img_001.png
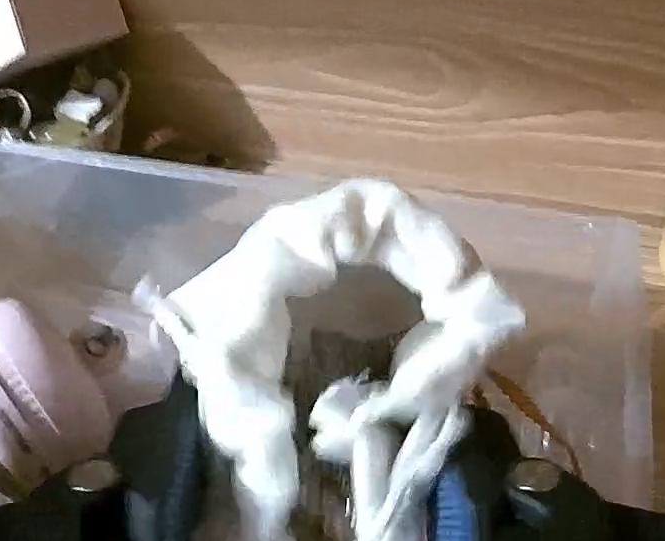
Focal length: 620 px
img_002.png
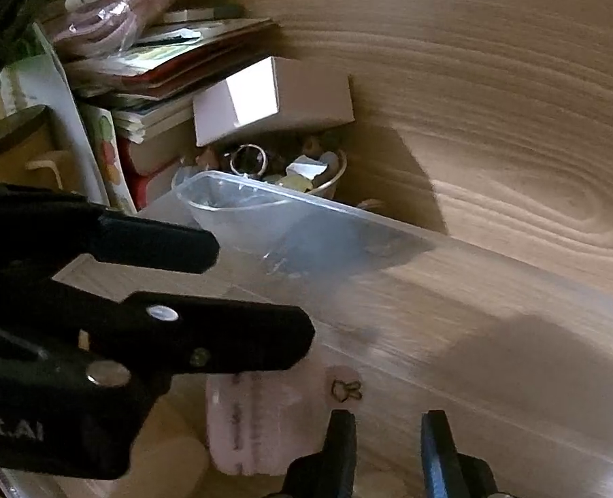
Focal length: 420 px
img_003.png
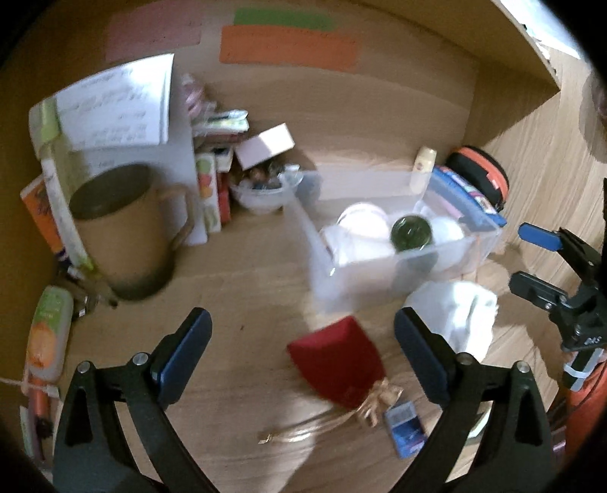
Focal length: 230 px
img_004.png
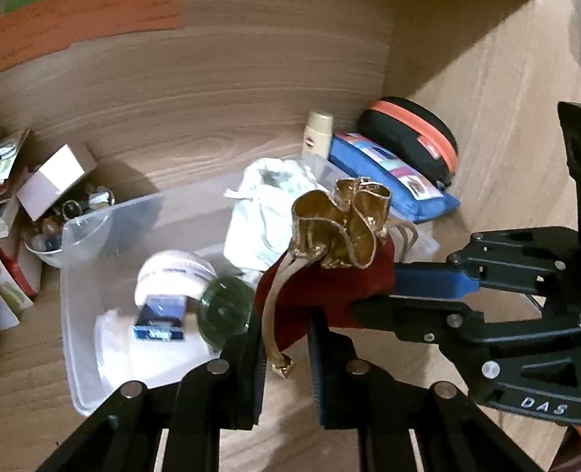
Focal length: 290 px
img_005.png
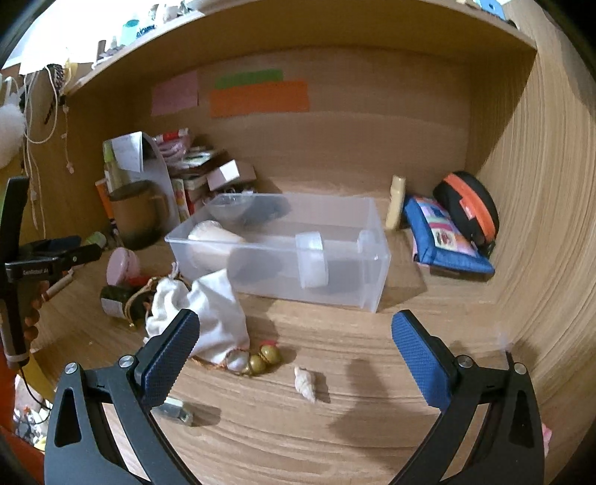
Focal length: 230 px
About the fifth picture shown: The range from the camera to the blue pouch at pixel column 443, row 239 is 26 centimeters.
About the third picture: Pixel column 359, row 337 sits 17 centimeters from the camera.
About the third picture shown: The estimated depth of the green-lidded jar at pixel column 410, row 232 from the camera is 20 centimeters.
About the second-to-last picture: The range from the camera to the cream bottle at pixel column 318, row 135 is 36 centimeters.
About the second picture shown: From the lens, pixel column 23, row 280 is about 8 centimeters away.
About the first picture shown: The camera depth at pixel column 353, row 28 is 25 centimeters.
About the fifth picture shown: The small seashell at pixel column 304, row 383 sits 17 centimeters from the camera.
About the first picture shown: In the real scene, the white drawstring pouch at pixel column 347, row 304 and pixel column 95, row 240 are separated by 16 centimeters, point to point.
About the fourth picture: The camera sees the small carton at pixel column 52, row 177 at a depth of 18 centimeters.
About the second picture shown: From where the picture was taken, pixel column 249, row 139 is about 24 centimeters away.
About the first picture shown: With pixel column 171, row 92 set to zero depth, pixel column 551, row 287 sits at -12 centimeters.
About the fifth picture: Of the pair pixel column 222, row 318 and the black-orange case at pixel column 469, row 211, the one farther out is the black-orange case at pixel column 469, row 211.
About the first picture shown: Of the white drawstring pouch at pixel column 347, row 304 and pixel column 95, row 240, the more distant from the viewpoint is pixel column 95, row 240.
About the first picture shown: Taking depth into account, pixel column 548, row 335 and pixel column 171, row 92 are 22 centimeters apart.
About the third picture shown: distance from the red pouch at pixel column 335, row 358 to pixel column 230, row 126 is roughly 24 centimeters
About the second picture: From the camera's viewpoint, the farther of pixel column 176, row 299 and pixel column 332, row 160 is pixel column 332, row 160.
